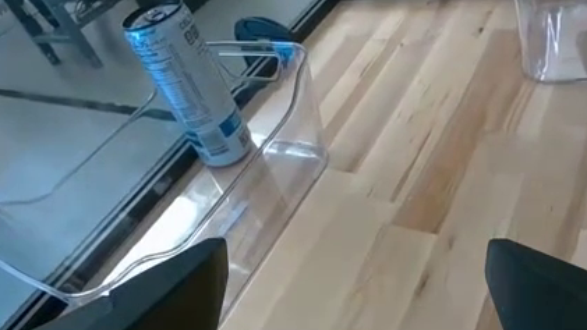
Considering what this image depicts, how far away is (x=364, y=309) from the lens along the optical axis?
298mm

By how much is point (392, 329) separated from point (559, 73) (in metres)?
0.281

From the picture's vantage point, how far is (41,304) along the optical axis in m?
0.389

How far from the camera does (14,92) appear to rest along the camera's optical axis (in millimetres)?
3573

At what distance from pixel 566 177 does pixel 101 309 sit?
0.341m

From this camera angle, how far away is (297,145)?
0.454m

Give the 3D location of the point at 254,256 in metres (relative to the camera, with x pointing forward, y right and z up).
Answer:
(0.366, -0.031, -0.075)

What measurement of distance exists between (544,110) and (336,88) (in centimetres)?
21.7

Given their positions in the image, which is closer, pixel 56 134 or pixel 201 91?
pixel 201 91

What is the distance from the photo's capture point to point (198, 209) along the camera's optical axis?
0.432 meters

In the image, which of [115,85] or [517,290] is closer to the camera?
[517,290]

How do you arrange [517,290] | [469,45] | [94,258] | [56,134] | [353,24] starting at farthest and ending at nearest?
[56,134] → [353,24] → [469,45] → [94,258] → [517,290]

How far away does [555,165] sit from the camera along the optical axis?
33.1 cm

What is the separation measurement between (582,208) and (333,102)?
26.5cm

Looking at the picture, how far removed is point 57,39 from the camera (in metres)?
3.491

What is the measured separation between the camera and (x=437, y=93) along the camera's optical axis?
0.443m

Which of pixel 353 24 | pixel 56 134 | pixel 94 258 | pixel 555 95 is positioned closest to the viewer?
pixel 555 95

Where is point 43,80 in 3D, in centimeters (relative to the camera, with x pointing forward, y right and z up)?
(350.2, -185.7, 63.2)

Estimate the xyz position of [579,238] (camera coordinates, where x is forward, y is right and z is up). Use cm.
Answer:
(28.2, 18.8, -4.8)

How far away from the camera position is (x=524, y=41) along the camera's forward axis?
15.39 inches

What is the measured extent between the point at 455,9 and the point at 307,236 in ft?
1.204

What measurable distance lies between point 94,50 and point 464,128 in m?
3.614

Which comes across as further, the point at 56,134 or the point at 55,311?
the point at 56,134
